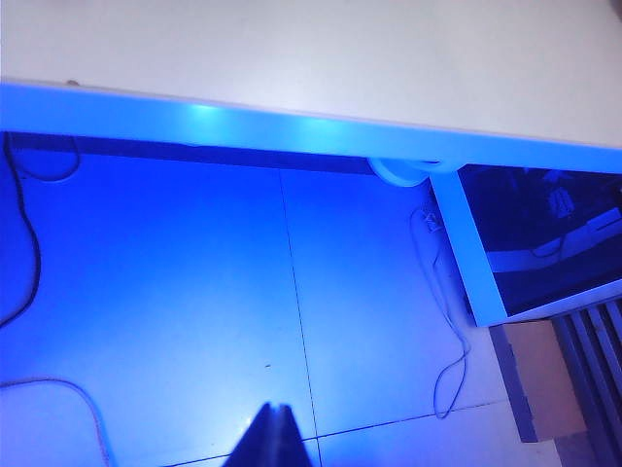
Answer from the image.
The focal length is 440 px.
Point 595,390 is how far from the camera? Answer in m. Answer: 1.082 meters from the camera.
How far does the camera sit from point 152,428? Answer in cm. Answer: I'd estimate 74.9 centimeters.
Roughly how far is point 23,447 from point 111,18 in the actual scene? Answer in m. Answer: approx 0.749 meters
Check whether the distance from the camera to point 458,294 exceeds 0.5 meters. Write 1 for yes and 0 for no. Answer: 1
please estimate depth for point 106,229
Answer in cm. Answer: That's 85.3 centimeters.
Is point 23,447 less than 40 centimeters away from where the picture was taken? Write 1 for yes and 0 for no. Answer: 0
